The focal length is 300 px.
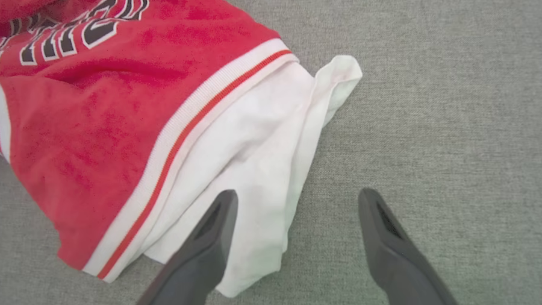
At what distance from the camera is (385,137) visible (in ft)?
0.513

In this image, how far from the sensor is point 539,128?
143mm

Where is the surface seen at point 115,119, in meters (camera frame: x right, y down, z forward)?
(-0.078, -0.017, 0.154)

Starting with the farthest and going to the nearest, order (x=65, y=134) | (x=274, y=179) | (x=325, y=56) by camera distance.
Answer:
(x=325, y=56) → (x=65, y=134) → (x=274, y=179)

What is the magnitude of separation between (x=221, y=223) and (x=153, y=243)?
0.085m

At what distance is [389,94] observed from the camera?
0.534 feet

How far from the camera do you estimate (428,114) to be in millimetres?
155

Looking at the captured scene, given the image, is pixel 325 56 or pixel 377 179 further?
pixel 325 56

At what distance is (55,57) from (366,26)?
19.2 cm

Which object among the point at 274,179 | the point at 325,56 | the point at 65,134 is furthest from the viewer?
the point at 325,56

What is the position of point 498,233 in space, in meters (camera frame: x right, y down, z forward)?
(0.109, 0.039, 0.134)

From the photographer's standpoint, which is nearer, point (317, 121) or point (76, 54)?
point (317, 121)

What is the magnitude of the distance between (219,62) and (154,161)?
6.0cm

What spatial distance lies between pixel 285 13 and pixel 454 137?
13.1 centimetres

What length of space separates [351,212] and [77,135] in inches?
5.65

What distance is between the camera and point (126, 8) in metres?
0.186

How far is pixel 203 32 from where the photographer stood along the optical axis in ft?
0.526

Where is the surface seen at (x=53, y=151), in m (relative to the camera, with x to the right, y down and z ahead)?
(-0.109, 0.000, 0.154)

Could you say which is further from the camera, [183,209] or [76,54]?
[76,54]

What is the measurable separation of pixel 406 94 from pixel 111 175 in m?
0.160

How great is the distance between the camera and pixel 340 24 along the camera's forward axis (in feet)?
0.610

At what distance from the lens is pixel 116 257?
15.0cm

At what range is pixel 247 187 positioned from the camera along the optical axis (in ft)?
0.451
